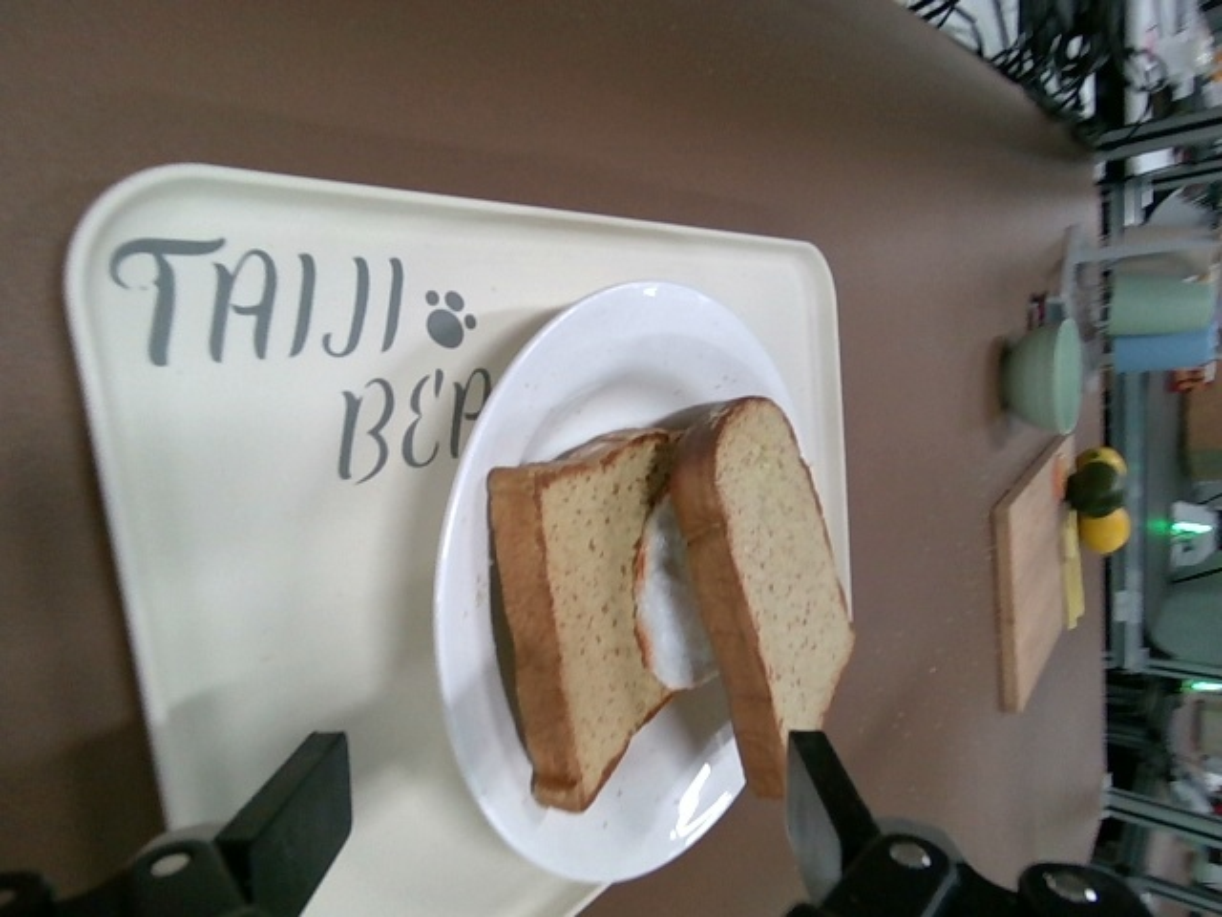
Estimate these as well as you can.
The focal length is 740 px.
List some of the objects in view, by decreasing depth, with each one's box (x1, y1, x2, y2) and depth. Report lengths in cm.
1. yellow lemon: [1077, 508, 1130, 556], 99.7 cm
2. yellow lemon: [1075, 445, 1127, 476], 99.5 cm
3. green avocado: [1065, 460, 1125, 518], 95.0 cm
4. wooden cutting board: [993, 436, 1075, 713], 81.7 cm
5. green cup: [1001, 321, 1085, 434], 74.6 cm
6. white plate: [435, 283, 794, 883], 28.6 cm
7. bread slice: [670, 397, 853, 797], 28.1 cm
8. bread slice: [489, 430, 676, 812], 23.8 cm
9. white tray: [65, 164, 850, 917], 20.5 cm

